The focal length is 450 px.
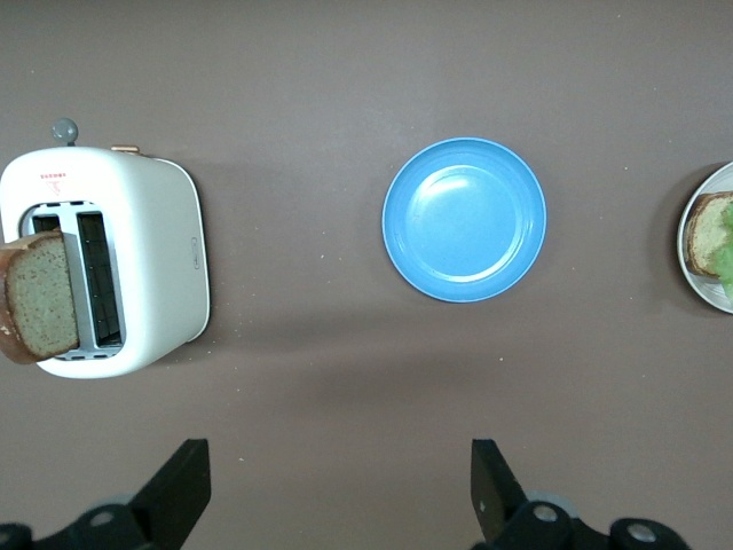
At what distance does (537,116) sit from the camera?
1.781 ft

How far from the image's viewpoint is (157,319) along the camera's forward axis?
1.442 feet

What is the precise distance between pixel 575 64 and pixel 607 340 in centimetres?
35.0

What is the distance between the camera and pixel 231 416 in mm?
603

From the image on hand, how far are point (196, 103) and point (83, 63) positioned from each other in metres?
0.15

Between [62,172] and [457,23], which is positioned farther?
[457,23]

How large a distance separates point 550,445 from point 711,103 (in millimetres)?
477

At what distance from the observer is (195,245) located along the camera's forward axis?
53.4 centimetres

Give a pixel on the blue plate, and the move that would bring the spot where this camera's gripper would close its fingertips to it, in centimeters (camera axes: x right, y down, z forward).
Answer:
[465, 218], offset (12.9, -13.9, 39.0)

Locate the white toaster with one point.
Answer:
(138, 269)

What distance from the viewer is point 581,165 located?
0.55 m

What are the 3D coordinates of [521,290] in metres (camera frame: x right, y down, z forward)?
(0.196, 0.014, 0.573)

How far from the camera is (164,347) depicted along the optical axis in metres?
0.46

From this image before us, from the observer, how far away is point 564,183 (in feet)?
1.82

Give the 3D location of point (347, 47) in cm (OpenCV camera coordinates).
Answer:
(-2.8, -28.1, 53.5)

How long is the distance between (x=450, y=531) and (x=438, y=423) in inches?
6.43

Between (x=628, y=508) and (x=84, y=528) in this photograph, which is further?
(x=628, y=508)

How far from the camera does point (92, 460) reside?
61.5cm
